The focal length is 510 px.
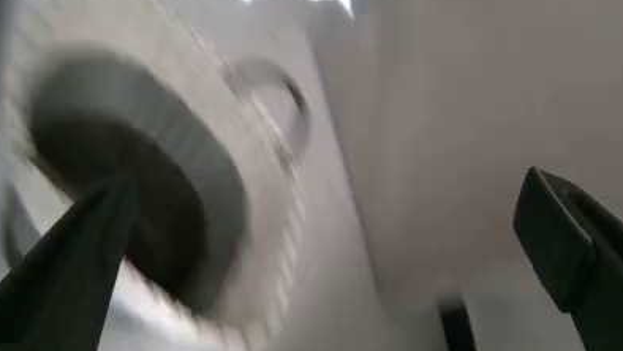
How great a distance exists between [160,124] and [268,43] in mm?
622

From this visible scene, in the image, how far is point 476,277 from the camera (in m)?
1.16

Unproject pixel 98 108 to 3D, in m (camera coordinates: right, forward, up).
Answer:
(-0.389, 0.922, 0.124)

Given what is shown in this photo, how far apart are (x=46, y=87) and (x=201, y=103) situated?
263 millimetres

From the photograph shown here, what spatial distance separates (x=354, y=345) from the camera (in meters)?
1.25

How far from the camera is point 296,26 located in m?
1.55

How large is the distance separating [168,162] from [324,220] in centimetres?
50.0

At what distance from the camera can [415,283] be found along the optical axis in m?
1.28

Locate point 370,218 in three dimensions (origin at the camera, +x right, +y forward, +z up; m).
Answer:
(0.157, 1.384, -0.115)

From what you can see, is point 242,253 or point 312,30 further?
point 312,30

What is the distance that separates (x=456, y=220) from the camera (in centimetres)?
119.8

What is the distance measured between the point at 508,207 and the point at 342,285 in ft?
1.44

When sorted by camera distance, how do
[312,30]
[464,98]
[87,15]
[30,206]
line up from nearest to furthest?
[30,206] → [87,15] → [464,98] → [312,30]

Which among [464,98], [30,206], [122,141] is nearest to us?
[30,206]

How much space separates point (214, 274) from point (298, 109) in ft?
2.21

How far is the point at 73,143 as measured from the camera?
3.009ft

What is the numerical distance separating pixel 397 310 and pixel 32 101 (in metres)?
0.97

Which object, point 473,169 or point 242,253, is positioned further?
point 473,169

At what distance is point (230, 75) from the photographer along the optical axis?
0.75 metres

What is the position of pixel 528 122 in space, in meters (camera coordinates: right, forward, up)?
(0.446, 1.079, 0.109)

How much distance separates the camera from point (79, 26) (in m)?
0.76

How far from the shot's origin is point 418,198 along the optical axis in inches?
50.16

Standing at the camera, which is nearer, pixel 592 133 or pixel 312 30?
pixel 592 133
